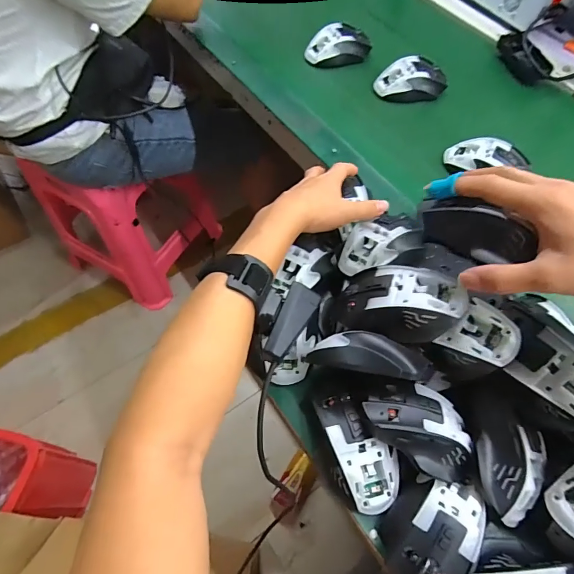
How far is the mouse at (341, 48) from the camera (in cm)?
67.0
